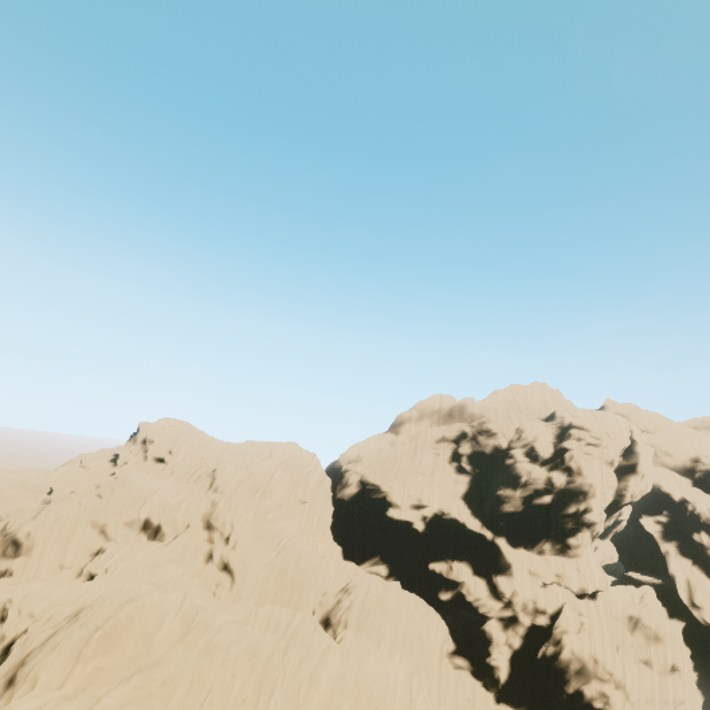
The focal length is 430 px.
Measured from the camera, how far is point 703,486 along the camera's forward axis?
68.6m

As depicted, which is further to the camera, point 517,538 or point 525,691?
point 517,538

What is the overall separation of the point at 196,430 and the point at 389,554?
32697 mm

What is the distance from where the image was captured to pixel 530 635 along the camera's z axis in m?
47.2

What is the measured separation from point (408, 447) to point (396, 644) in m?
28.8

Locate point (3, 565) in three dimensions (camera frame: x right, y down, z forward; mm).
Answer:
(-33526, 20409, 38996)

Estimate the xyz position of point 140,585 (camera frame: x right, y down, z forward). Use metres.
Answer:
(-15.42, 16.78, 29.87)

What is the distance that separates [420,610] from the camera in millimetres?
50172

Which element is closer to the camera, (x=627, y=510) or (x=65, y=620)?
(x=65, y=620)

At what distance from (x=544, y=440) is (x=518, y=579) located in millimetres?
17774

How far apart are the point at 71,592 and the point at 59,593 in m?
0.82

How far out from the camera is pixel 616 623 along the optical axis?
155 ft

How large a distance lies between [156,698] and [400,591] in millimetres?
31630

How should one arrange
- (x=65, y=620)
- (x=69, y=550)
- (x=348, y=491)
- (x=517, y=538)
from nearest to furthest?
(x=65, y=620) < (x=69, y=550) < (x=517, y=538) < (x=348, y=491)

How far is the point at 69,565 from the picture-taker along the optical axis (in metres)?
40.8

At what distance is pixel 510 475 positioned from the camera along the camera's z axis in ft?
188

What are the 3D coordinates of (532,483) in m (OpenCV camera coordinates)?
(21.95, 16.56, 54.99)

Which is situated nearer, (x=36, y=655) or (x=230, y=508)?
(x=36, y=655)

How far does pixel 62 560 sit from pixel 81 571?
2.97 m

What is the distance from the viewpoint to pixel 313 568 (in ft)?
154

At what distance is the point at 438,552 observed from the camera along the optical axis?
185 ft

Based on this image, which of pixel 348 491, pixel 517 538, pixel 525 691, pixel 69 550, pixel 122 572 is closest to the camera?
pixel 122 572

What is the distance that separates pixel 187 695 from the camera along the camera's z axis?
27.1 m
